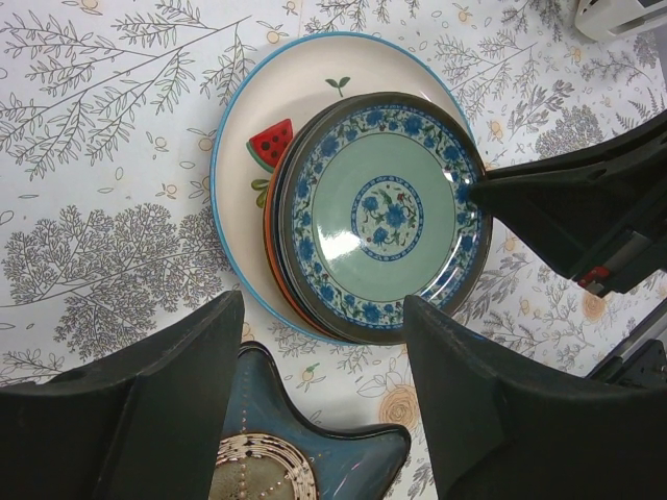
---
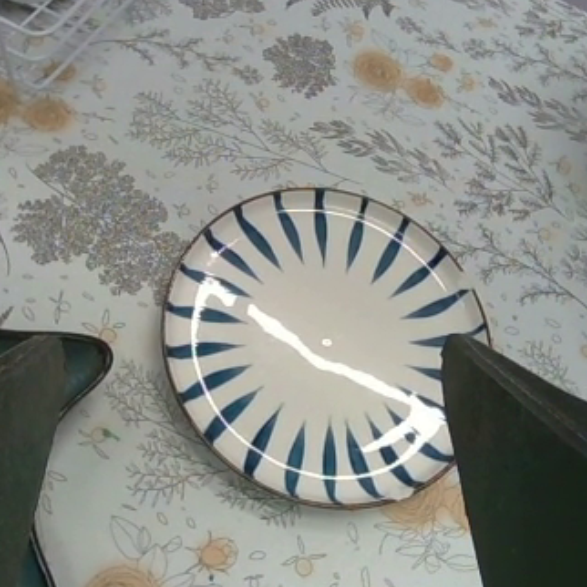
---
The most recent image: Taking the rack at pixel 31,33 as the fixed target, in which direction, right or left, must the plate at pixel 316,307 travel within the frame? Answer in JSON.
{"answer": "left"}

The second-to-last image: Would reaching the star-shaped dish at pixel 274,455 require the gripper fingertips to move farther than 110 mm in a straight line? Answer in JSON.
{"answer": true}

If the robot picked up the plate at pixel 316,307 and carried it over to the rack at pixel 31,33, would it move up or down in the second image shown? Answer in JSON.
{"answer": "up"}

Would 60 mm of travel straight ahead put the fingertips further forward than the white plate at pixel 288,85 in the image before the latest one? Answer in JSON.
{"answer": false}

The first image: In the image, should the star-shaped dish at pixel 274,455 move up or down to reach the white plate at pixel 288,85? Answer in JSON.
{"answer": "up"}

